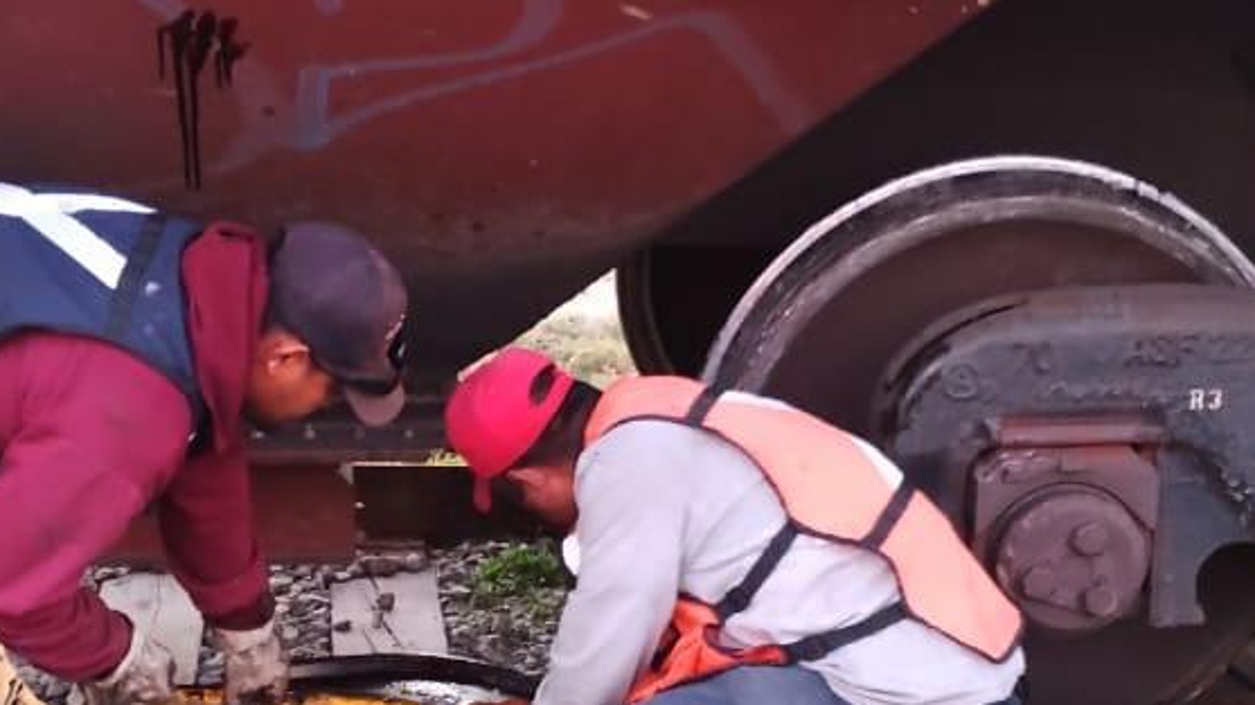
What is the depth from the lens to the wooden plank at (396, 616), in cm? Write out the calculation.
Opposite edges: (329, 616), (444, 616)
Physical size across the view ≈ 27.3 cm
Size in pixels = 444 − 329 = 115 px
Focal length ≈ 2040 px
Distance from the camera = focal length × physical size ÷ size in pixels = 2040 × 27.3 ÷ 115 = 484.3 cm
